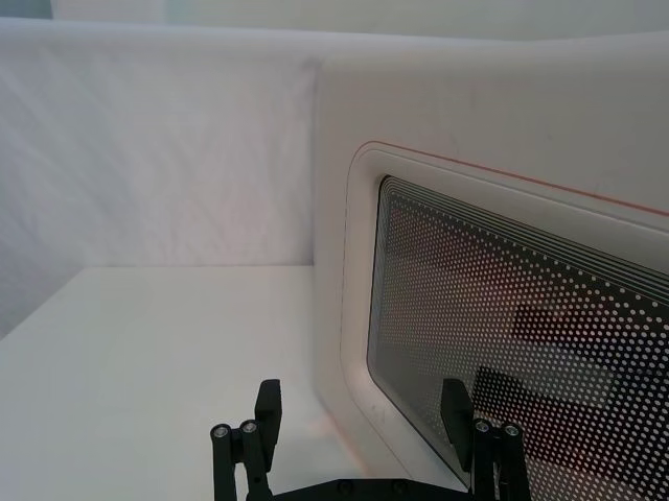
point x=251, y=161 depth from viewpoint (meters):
0.516
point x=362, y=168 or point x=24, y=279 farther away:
point x=24, y=279
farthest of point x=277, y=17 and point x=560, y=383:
point x=277, y=17
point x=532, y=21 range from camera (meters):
0.607
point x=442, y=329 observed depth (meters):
0.193
